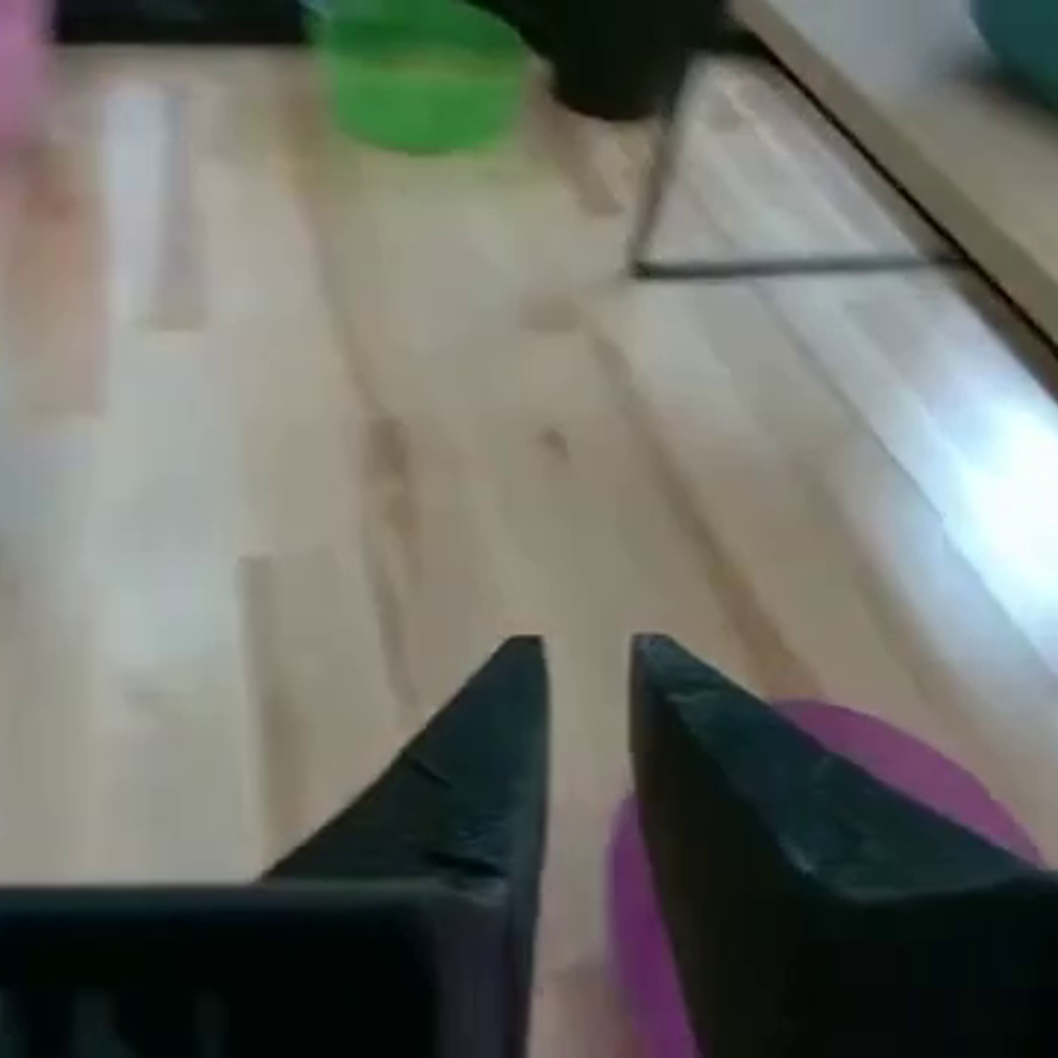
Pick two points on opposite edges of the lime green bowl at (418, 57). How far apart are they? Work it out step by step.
Physical span ≈ 11.0 cm
Opposite edges: (324, 76), (524, 76)
Span in pixels = 524 − 324 = 200 px
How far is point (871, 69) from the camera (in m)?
0.311
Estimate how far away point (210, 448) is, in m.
0.365
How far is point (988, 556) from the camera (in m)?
0.380
